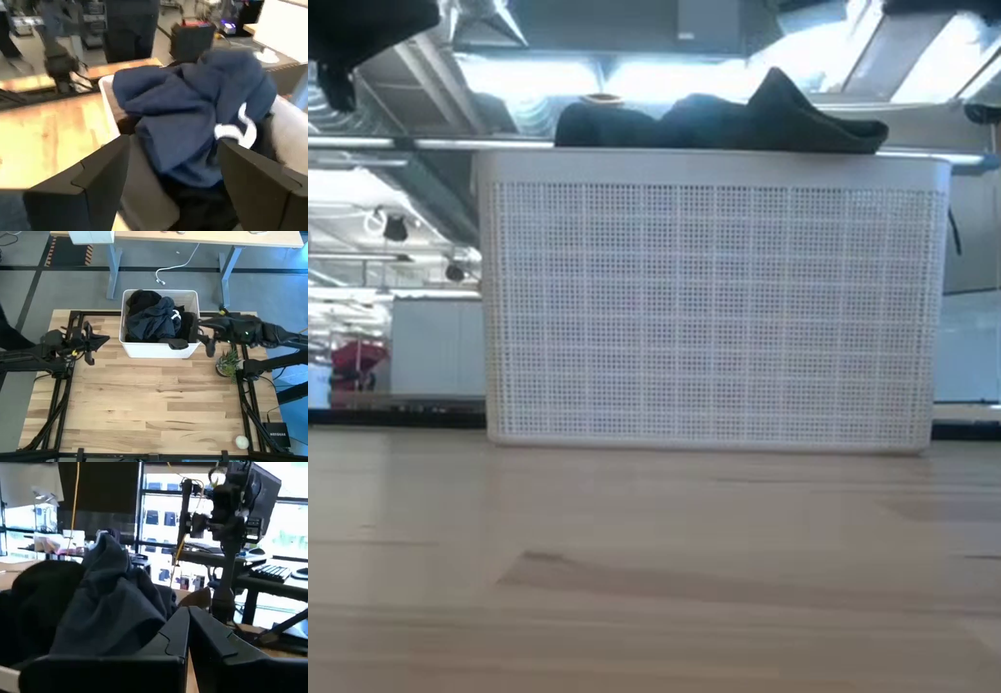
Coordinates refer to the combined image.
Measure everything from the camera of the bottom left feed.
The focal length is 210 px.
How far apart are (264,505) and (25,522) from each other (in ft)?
11.876

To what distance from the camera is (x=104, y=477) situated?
10.862ft

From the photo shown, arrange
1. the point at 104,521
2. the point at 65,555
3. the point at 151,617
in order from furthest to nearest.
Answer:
the point at 104,521 > the point at 65,555 > the point at 151,617

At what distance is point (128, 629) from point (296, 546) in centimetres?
375.4

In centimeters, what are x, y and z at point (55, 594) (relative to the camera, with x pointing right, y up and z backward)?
(-12.5, -2.2, -27.0)

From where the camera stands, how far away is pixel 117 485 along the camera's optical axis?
3.306 m

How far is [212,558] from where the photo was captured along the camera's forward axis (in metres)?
1.152

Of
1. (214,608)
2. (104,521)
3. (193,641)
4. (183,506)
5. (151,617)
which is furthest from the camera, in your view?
(104,521)

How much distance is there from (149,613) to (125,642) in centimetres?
4.0

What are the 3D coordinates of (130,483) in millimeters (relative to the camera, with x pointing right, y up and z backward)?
(-364, 1475, -3282)

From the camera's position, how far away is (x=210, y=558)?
3.810 ft

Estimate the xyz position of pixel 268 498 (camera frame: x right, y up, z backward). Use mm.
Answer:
(758, 523, -1343)

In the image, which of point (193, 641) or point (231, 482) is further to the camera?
point (231, 482)

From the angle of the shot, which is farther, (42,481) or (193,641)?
(42,481)

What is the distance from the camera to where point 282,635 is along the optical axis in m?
0.821

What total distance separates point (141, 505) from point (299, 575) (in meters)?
2.733

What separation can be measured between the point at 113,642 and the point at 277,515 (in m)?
3.660

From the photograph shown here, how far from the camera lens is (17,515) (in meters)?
3.519

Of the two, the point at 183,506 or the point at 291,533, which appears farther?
the point at 291,533

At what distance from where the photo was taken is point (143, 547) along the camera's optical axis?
3484 millimetres

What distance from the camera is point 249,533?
0.448 meters

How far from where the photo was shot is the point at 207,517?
18.95 inches

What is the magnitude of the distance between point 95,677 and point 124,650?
0.199 meters
